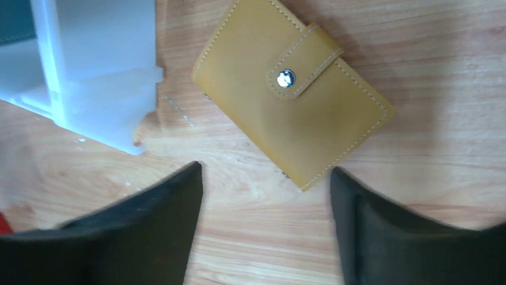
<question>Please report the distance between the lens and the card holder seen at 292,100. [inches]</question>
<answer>about 6.5 inches</answer>
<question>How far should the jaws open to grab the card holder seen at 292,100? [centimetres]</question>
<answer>about 10.3 centimetres</answer>
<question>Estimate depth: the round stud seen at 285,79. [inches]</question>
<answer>about 6.3 inches</answer>
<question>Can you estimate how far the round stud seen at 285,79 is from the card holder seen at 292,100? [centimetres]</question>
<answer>about 1.2 centimetres</answer>
